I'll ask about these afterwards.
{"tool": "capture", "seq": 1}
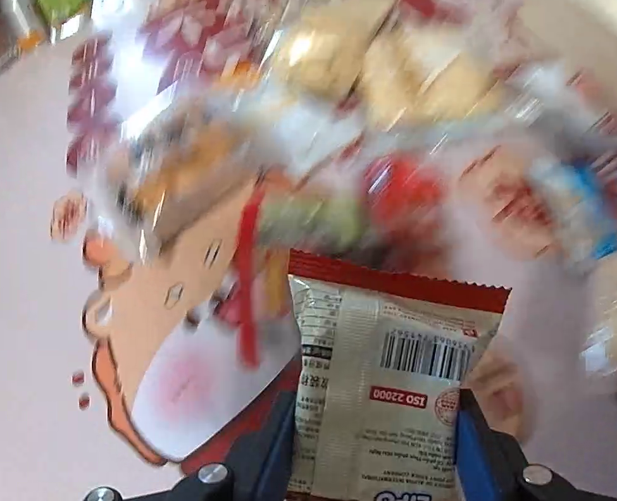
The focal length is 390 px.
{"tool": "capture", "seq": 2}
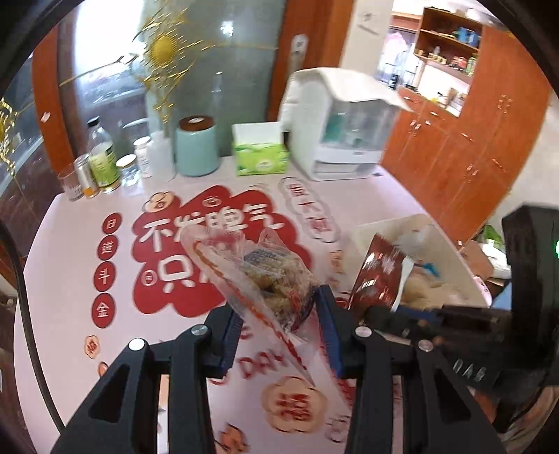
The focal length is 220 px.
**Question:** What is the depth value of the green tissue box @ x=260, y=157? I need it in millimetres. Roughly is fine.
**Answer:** 498 millimeters

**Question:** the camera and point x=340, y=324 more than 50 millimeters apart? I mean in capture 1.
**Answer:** yes

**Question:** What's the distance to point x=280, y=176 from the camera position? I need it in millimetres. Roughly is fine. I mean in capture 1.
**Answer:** 247 millimeters

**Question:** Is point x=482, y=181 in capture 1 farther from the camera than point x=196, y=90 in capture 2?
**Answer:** no

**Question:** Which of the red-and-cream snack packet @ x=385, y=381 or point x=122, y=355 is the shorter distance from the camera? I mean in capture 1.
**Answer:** the red-and-cream snack packet @ x=385, y=381

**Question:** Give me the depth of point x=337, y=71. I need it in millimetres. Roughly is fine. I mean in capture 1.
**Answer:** 256 millimeters

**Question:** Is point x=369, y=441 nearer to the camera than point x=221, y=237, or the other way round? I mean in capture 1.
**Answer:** point x=369, y=441

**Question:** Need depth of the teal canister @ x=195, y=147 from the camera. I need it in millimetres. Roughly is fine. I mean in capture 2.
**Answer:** 437 millimeters

